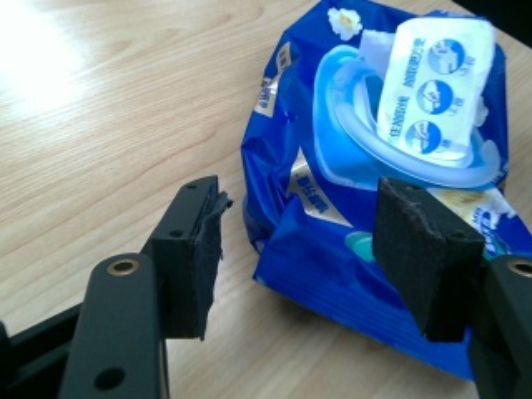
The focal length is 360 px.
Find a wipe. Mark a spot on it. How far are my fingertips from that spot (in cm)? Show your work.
Where the fingertips would meet: at (294, 205), depth ≈ 11.2 cm
Wipe: at (444, 45), depth ≈ 14.9 cm
Ahead = object depth - fingertip depth = 14.9 - 11.2 = 3.7 cm
Right of the fingertips ≈ 6.6 cm
Down from the fingertips ≈ -6.6 cm
Distance = √(ahead² + right² + down²) = √(3.7² + 6.6² + (-6.6)²) = 10.0 cm
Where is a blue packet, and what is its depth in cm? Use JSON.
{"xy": [318, 160], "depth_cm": 14.9}
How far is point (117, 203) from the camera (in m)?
0.162
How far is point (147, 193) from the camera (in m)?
0.168
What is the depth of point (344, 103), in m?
0.159
